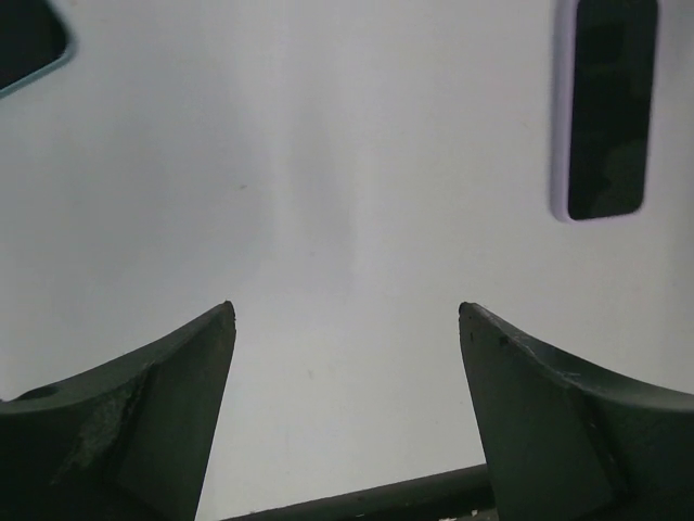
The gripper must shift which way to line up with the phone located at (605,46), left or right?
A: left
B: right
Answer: B
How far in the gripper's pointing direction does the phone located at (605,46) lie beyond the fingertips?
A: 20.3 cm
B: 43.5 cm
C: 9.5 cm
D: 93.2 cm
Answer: A
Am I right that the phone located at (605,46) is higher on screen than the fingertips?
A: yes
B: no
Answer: A
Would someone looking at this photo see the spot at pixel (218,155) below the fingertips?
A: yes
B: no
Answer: B
